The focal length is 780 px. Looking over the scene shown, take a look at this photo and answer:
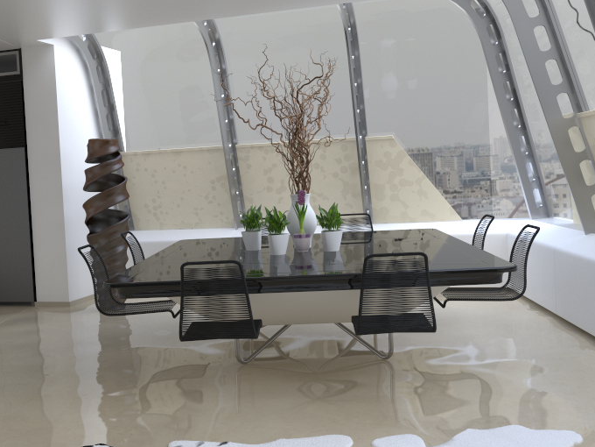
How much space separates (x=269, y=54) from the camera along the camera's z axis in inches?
343

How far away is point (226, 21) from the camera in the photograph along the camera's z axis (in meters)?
8.53

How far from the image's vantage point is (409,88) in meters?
8.51

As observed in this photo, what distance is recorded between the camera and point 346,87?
866 centimetres

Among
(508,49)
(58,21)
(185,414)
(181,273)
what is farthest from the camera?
(508,49)

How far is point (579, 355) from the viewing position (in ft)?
18.2

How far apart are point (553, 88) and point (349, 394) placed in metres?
3.35

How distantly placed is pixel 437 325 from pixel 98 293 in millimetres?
2938

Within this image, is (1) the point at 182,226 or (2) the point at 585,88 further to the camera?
(1) the point at 182,226

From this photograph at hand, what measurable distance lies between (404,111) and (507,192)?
1429 mm

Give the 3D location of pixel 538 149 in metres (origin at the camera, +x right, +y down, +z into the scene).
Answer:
(2.49, -0.77, 8.19)

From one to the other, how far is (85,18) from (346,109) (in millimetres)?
3085

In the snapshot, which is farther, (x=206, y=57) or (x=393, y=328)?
(x=206, y=57)

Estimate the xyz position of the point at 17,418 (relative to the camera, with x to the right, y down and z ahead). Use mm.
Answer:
(-1663, 1155, 4542)

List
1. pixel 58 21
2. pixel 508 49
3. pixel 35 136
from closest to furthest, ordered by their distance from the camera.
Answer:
1. pixel 58 21
2. pixel 508 49
3. pixel 35 136

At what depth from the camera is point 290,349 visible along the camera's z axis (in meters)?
6.06

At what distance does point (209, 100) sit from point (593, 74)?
176 inches

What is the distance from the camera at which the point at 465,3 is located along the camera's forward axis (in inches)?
305

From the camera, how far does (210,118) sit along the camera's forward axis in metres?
9.16

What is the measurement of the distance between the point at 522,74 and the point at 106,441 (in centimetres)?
560

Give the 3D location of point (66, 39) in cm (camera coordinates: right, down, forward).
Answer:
(-262, -207, 859)

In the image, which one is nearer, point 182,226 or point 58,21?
point 58,21

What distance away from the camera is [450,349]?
19.3 ft
